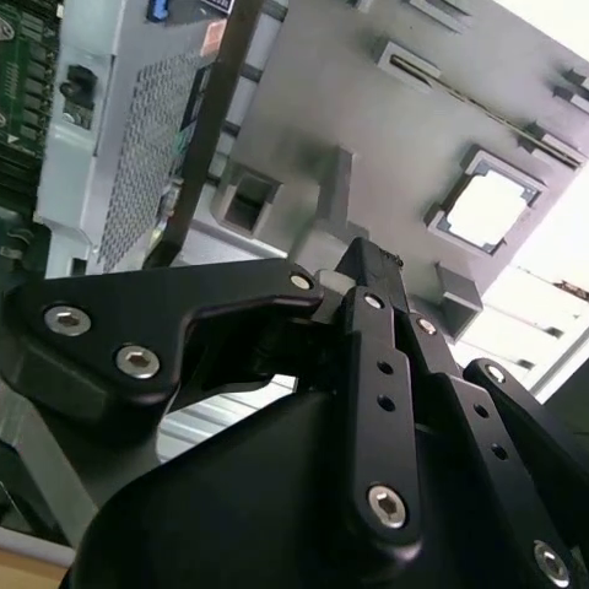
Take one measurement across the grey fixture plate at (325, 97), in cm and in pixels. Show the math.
True span ≈ 21.6 cm
Edges: (264, 76), (560, 194)
Span in pixels = √((560 - 264)² + (194 - 76)²) = 319 px
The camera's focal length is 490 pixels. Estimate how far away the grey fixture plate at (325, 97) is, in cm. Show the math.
Depth = focal length · true span / span in pixels = 490 · 21.6 / 319 = 33.2 cm
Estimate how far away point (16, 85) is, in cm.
30.1
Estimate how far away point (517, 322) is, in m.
0.41
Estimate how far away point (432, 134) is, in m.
0.32
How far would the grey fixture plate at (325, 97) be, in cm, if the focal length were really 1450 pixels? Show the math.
Depth = focal length · true span / span in pixels = 1450 · 21.6 / 319 = 98.2 cm
